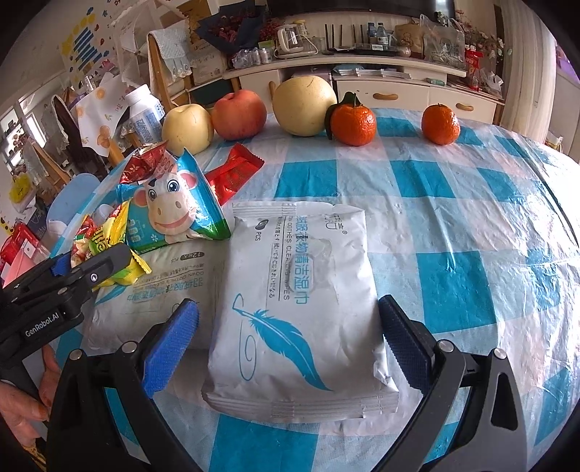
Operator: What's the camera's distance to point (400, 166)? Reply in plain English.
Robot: The distance between the lens and point (400, 166) is 19.3 centimetres.
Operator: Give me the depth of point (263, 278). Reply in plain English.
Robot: Point (263, 278) appears at a camera distance of 11.2 centimetres.
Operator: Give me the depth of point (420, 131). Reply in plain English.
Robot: In this image, the depth of point (420, 131) is roughly 23.2 centimetres.
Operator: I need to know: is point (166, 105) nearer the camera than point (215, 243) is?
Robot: no
